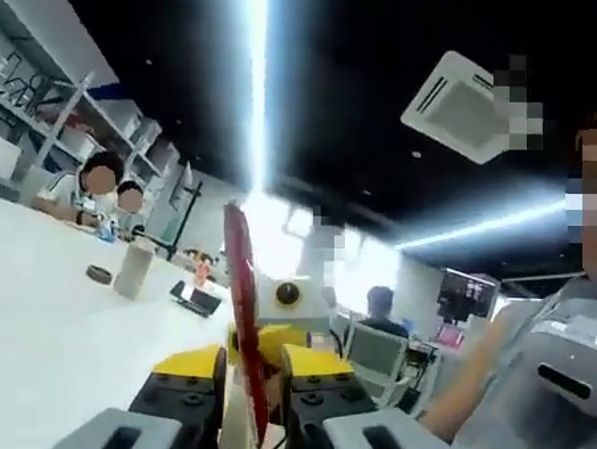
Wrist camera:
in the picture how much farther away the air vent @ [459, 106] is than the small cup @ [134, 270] 3.7 ft, approximately.
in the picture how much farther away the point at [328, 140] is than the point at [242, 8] 5.6 ft, approximately.
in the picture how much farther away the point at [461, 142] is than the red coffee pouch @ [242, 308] 6.7 ft, approximately.
